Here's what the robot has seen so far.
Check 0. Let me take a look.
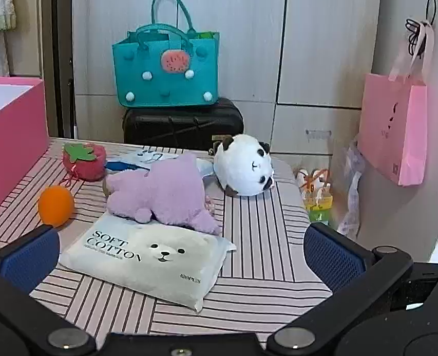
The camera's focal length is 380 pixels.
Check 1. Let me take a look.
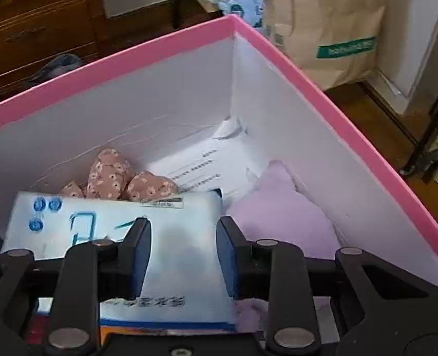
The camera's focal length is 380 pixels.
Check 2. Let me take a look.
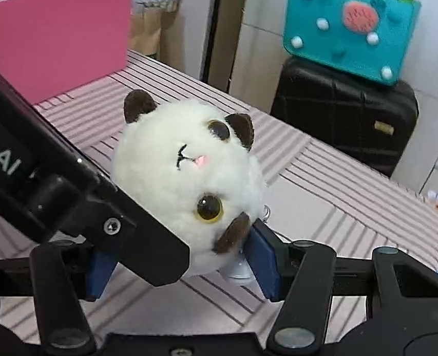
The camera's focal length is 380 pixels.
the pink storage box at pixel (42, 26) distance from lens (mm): 273
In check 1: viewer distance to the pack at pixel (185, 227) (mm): 182
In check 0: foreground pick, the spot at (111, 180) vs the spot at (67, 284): spot at (67, 284)
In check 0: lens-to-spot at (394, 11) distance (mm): 1046
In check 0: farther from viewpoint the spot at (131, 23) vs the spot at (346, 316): spot at (131, 23)
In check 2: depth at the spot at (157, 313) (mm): 196
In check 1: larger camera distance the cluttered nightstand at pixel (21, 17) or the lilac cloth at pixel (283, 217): cluttered nightstand
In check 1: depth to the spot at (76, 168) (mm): 231
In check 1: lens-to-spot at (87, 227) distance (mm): 180
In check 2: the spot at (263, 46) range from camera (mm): 1057
